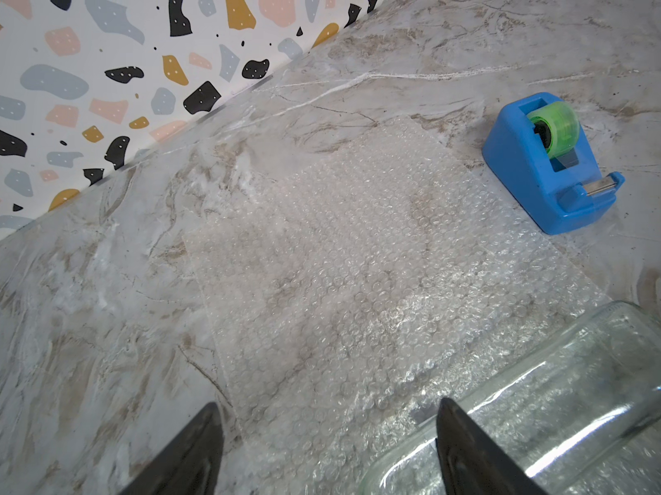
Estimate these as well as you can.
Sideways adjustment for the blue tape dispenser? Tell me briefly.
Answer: 186 mm to the right, approximately.
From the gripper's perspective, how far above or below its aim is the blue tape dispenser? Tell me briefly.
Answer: Looks like 52 mm up.
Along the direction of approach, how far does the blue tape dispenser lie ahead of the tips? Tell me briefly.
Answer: Still 191 mm.
